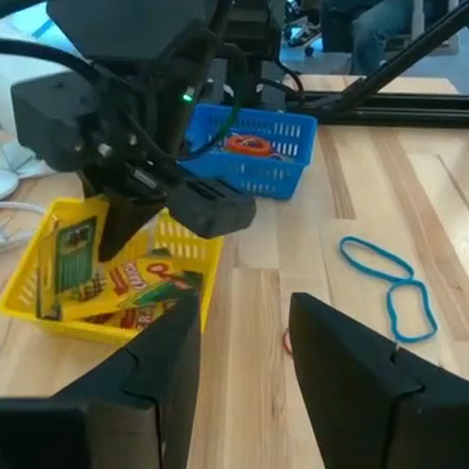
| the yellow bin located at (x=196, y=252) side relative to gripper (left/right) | left |
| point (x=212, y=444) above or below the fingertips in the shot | below |
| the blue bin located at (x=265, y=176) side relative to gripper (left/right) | right |
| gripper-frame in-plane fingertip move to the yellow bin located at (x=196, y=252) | left 2.5 cm / down 8.5 cm |
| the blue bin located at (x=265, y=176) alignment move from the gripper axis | right 4.8 cm / down 3.9 cm |
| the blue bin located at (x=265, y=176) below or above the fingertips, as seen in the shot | above |
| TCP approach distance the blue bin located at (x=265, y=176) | 36.3 cm |
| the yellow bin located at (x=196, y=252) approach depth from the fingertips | 25.4 cm |
